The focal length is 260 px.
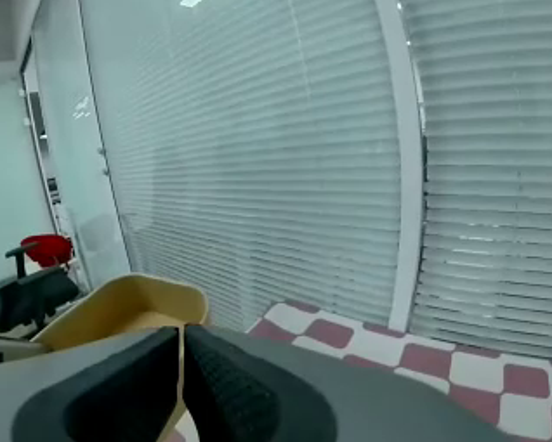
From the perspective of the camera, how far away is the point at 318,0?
0.39 m

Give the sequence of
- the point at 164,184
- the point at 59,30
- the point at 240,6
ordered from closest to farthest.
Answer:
1. the point at 240,6
2. the point at 164,184
3. the point at 59,30

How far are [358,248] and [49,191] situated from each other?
2850mm

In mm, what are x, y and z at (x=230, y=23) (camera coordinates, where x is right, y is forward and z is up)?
(-73, 479, 429)

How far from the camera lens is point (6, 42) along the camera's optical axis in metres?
1.31

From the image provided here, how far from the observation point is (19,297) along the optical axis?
0.93 meters

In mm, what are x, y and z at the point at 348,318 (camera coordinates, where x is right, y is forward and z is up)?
(150, 543, -194)

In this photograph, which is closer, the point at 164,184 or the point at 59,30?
the point at 164,184

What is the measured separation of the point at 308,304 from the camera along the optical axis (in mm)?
599

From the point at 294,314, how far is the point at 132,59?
86.5 centimetres

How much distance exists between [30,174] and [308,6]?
2826 millimetres

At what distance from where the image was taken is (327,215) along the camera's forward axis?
1.754 ft

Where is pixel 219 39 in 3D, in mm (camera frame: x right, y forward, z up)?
(-103, 504, 410)

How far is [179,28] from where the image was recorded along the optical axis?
0.54 metres

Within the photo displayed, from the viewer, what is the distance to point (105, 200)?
1.03 metres

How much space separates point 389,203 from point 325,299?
247 millimetres

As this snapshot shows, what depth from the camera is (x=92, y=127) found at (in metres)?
0.90

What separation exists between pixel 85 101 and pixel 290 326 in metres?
1.18

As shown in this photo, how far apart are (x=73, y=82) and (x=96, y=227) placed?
78.9 centimetres

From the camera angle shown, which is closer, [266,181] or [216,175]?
[266,181]

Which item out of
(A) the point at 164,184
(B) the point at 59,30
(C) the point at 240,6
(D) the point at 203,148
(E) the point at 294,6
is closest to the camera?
(E) the point at 294,6

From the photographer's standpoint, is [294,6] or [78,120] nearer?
[294,6]

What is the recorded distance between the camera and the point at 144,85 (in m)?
0.67
